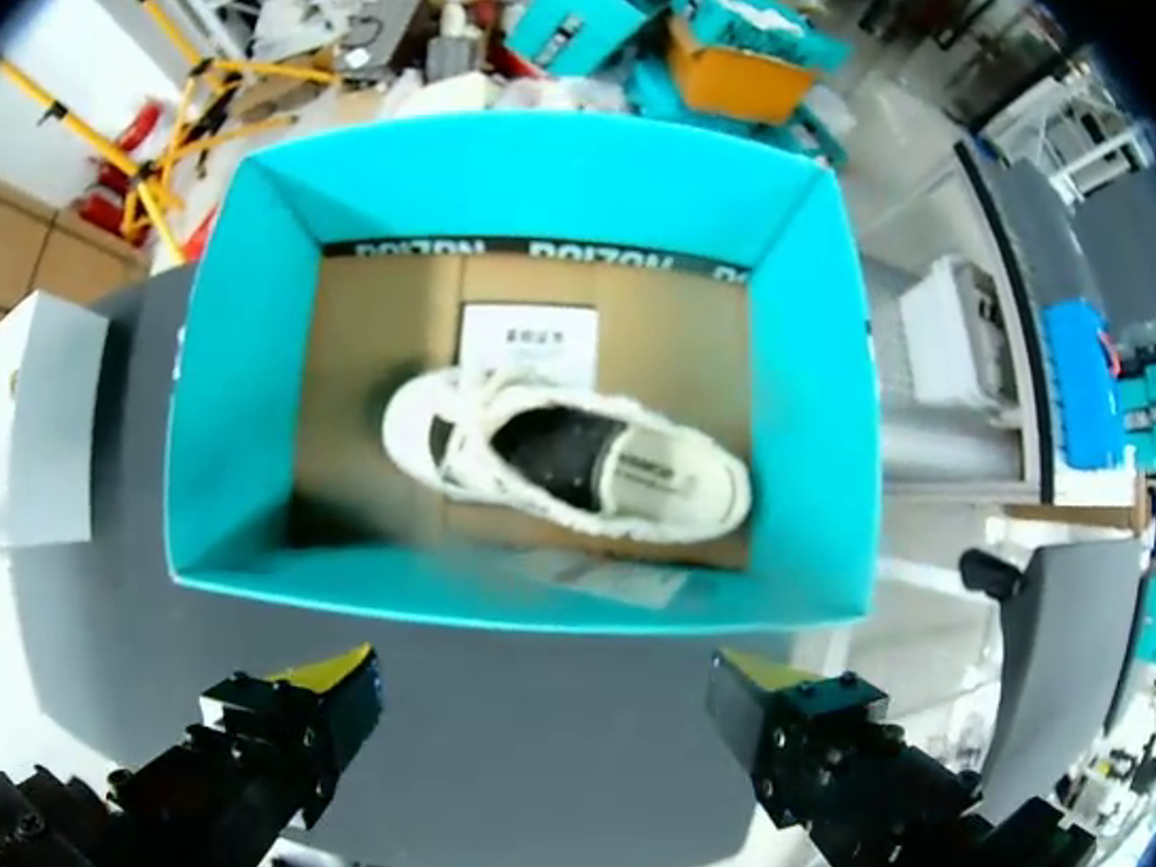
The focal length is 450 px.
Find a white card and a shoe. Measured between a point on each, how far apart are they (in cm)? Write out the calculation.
White card: at (551, 341), depth ≈ 34.2 cm
Shoe: at (598, 464), depth ≈ 26.1 cm
Gap in the image plane ≈ 10.8 cm
Depth gap = 34.2 - 26.1 = 8.1 cm
Total distance = √(gap in the image plane² + depth gap²) = √(10.8² + 8.1²) = 13.5 cm
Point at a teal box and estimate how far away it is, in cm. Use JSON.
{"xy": [328, 188], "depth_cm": 24.3}
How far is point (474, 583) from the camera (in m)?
0.236
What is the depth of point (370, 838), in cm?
35.1
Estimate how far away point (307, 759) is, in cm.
6.6
